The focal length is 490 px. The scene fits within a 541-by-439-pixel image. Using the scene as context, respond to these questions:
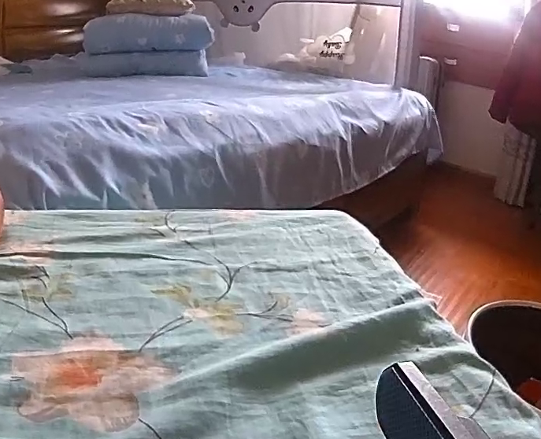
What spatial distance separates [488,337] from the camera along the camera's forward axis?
0.462 meters

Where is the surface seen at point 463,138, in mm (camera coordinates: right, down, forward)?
(1134, -460, 2649)

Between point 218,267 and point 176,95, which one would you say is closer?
point 218,267

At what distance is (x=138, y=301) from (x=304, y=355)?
0.144 m

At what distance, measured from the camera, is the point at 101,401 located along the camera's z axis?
271mm

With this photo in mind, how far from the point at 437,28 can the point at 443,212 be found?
114.3 cm

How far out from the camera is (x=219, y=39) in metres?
2.483

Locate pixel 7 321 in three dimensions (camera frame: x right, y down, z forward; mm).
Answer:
(-201, 80, 332)

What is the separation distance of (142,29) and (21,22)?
109.8cm

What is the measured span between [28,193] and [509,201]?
239.6 centimetres

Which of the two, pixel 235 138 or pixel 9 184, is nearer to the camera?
pixel 9 184

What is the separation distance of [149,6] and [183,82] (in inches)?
17.51

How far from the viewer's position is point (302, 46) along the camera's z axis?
2.257 m

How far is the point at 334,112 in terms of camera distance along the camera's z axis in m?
1.253

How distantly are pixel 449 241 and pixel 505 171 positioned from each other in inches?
33.62

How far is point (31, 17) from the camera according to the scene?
93.44 inches

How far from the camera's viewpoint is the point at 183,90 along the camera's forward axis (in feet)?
4.622

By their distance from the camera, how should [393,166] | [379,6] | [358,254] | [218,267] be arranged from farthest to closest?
[379,6] → [393,166] → [358,254] → [218,267]

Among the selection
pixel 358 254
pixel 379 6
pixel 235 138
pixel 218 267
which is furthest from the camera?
pixel 379 6

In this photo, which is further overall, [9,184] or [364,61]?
[364,61]

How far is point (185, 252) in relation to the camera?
1.544 feet

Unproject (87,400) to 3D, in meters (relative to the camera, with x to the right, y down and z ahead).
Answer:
(-0.110, 0.113, 0.271)

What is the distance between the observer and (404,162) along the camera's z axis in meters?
1.695
